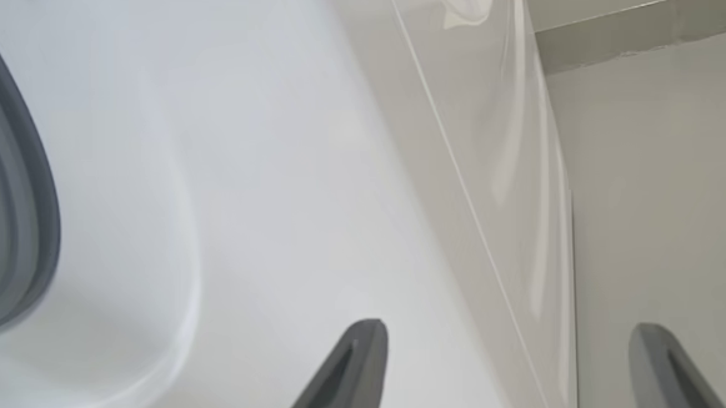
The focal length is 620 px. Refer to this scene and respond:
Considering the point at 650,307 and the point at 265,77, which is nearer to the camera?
the point at 265,77

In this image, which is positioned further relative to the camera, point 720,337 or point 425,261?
point 720,337

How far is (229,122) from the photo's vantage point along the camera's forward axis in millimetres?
211

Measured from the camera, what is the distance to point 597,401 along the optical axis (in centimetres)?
47.3

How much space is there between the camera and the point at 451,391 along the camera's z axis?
0.918ft

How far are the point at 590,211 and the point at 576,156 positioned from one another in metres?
0.116

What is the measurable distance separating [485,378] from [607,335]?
0.301 m

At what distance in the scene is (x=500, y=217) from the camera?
0.317 meters

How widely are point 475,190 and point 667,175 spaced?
0.472 m

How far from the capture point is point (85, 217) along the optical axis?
284mm

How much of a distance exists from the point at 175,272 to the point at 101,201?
0.040 metres

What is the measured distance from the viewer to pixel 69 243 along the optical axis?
0.982 ft

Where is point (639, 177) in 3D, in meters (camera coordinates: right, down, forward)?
(0.317, -0.030, 0.671)

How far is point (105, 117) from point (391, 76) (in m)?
0.105

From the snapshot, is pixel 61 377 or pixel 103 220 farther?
pixel 61 377

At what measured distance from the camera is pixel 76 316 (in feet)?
1.099

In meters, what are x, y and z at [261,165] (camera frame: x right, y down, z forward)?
(-0.033, -0.012, 0.219)

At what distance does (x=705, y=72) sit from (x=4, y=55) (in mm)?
810

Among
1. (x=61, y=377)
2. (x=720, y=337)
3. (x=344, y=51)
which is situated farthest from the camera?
(x=720, y=337)

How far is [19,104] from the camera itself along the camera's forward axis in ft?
0.833

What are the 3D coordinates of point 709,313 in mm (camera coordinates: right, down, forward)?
(300, 96, 490)

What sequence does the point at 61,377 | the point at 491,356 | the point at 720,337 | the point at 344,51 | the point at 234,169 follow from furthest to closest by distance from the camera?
the point at 720,337 > the point at 61,377 > the point at 491,356 > the point at 234,169 > the point at 344,51

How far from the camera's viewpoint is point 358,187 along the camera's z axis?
216 millimetres
